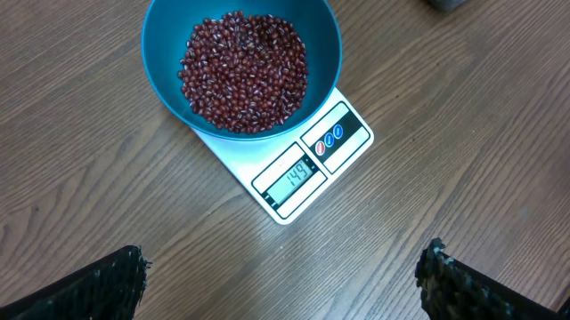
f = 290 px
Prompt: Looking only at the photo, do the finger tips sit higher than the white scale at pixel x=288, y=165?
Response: No.

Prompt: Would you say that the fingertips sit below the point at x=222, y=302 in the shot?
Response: No.

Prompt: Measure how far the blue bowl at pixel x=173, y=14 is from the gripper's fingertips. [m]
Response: 0.256

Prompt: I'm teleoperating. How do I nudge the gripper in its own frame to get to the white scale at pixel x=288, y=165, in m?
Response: right 0.002, then down 0.071, then forward 0.209

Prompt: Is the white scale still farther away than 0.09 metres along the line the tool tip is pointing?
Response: Yes.

